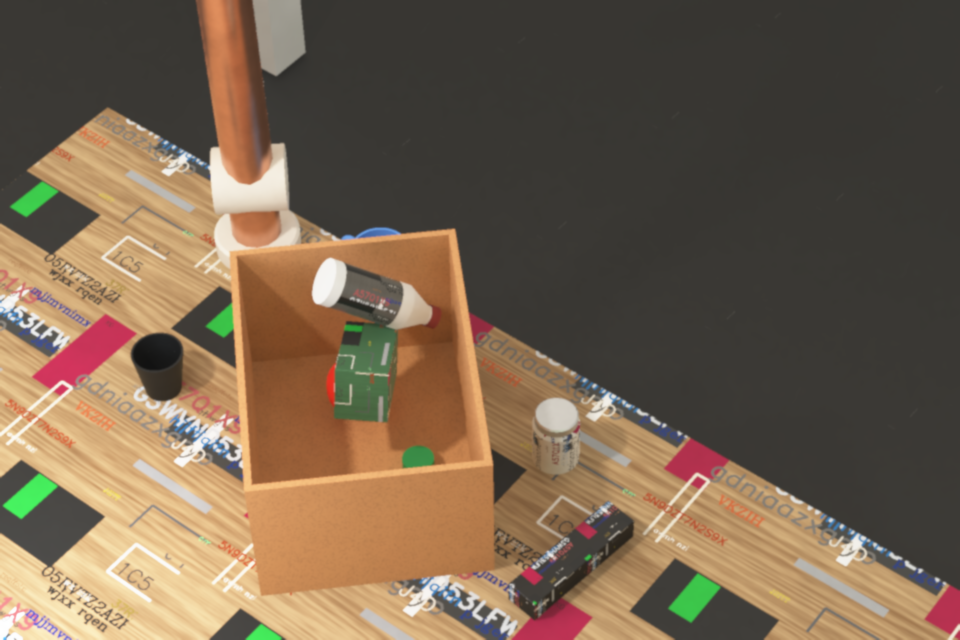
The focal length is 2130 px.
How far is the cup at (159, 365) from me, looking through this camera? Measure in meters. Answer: 2.95 m
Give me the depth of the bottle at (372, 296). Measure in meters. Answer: 2.75 m
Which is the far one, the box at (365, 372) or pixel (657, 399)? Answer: Pixel (657, 399)
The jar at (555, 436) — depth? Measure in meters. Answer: 2.78 m
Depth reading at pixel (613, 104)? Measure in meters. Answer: 4.42 m
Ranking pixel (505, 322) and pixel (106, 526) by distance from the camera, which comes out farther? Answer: Pixel (505, 322)
